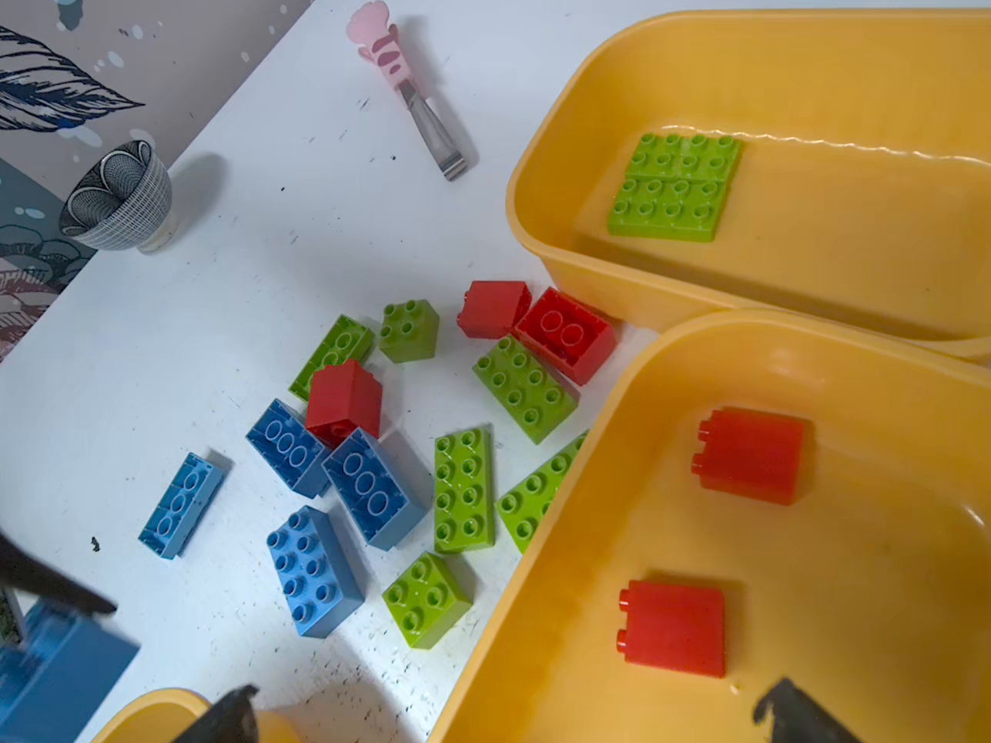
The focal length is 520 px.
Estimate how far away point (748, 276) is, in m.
0.285
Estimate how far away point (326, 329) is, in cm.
39.4
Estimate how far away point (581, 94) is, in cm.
30.7
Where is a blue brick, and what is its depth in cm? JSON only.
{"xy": [314, 572], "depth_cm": 28.4}
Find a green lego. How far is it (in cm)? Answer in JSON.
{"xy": [514, 376], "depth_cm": 30.6}
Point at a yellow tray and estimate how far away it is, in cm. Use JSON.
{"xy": [961, 591], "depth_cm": 19.9}
